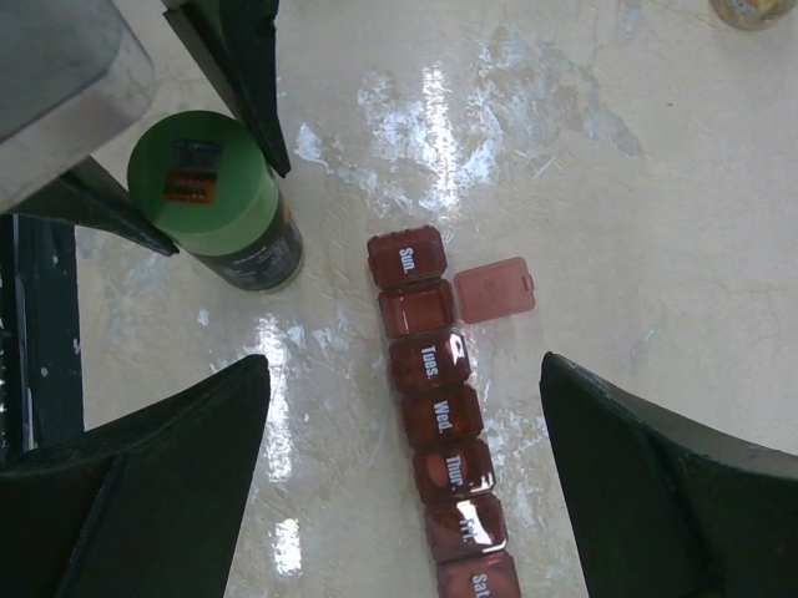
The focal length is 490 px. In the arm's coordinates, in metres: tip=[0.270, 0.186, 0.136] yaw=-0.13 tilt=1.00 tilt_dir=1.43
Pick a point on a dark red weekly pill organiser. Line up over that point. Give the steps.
Dark red weekly pill organiser: at (430, 368)
Going straight down, the gripper lands at: (401, 367)
Offset right in the image ≈ 0.015 m
Offset up in the image ≈ -0.001 m
Image right, in the arm's axes = (cos(yaw), sin(yaw)) = (cos(-0.13), sin(-0.13)) = (0.992, -0.130)
Image up, in the arm's axes = (-sin(yaw), cos(yaw)) = (0.130, 0.992)
Move = offset right * image right + offset up * image up = 0.015 * (0.992, -0.130) + (-0.001) * (0.130, 0.992) = (0.015, -0.003) m
Target = tip + move = (0.270, 0.186) + (0.015, -0.003) = (0.285, 0.183) m
Length of the move = sqrt(0.015^2 + (-0.003)^2) = 0.015 m
Lined up before moving (within 0.02 m)? 0.015 < 0.02, so yes
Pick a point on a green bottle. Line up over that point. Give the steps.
Green bottle: at (201, 181)
Going straight down, the gripper lands at: (401, 367)
Offset right in the image ≈ -0.074 m
Offset up in the image ≈ 0.066 m
Image right, in the arm's axes = (cos(yaw), sin(yaw)) = (cos(-0.13), sin(-0.13)) = (0.992, -0.130)
Image up, in the arm's axes = (-sin(yaw), cos(yaw)) = (0.130, 0.992)
Move = offset right * image right + offset up * image up = -0.074 * (0.992, -0.130) + 0.066 * (0.130, 0.992) = (-0.065, 0.075) m
Target = tip + move = (0.270, 0.186) + (-0.065, 0.075) = (0.205, 0.261) m
Length of the move = sqrt((-0.065)^2 + 0.075^2) = 0.099 m
Lined up before moving (within 0.02 m)? 0.099 >= 0.02, so no
